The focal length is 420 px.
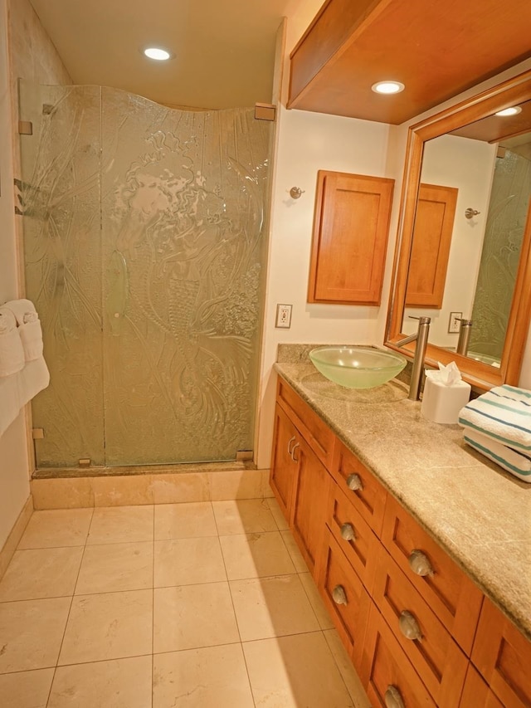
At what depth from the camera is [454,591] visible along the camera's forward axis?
89 centimetres

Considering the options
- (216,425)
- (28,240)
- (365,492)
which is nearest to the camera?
(365,492)

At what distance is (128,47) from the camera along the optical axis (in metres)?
2.27

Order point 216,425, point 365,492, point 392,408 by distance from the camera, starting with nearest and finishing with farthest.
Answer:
1. point 365,492
2. point 392,408
3. point 216,425

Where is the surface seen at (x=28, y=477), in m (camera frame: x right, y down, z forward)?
(-1.22, 0.63, 2.18)

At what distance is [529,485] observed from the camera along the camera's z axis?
1.12m

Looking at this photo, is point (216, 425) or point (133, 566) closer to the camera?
point (133, 566)

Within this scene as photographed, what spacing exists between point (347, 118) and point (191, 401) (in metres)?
1.65

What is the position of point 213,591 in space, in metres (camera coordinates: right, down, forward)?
(-0.22, 0.99, 1.78)

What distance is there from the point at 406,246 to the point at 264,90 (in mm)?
1599

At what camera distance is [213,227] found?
7.15 feet

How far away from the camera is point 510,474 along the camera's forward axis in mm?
1174

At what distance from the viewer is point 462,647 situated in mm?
851

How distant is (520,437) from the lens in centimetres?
112

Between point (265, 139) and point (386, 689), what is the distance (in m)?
2.24

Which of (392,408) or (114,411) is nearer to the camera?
(392,408)

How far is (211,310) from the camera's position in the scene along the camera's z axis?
2268 millimetres

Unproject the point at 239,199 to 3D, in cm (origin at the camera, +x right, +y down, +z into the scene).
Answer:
(-13, -79, 218)

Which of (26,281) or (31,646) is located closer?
(31,646)

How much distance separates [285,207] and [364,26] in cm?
91

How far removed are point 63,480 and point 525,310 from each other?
2239mm

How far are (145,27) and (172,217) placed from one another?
907mm

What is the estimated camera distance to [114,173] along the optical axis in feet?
6.70
